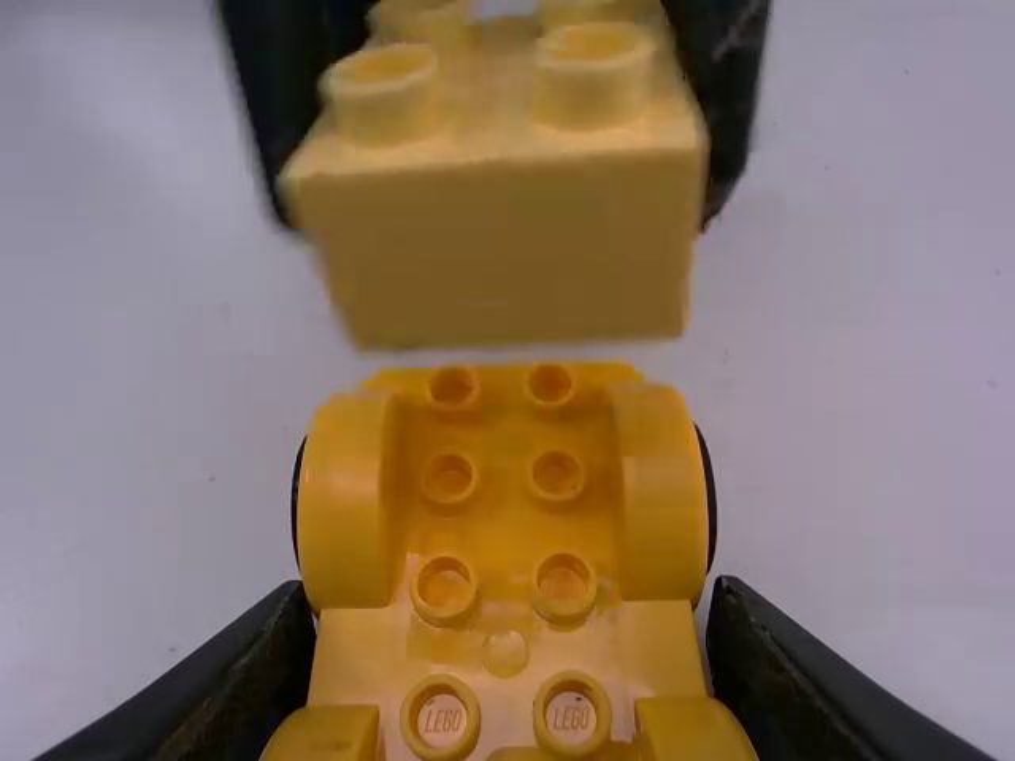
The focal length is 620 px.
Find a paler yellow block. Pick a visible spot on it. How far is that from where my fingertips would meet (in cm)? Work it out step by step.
Where the fingertips would meet: at (513, 615), depth ~ 9.5 cm
Paler yellow block: at (495, 183), depth ~ 4.7 cm
Forward = object depth - fingertip depth = 4.7 - 9.5 = -4.8 cm
Right of the fingertips ~ -0.2 cm
Down from the fingertips ~ -5.0 cm
Straight-line distance = sqrt(forward**2 + right**2 + down**2) = sqrt((-4.8)**2 + (-0.2)**2 + (-5.0)**2) = 6.9 cm
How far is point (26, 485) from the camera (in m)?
0.120
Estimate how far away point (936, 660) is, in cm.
10.0
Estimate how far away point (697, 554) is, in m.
0.081
